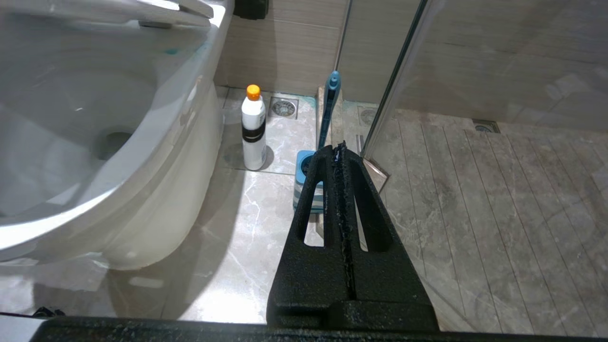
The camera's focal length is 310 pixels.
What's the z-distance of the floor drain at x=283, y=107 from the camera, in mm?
1069 millimetres.
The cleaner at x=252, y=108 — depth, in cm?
74.6 centimetres.
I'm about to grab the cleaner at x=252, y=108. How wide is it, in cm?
6.1 centimetres.
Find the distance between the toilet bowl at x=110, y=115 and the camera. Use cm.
66.2 centimetres.
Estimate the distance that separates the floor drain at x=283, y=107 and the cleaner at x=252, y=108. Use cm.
33.5 centimetres.
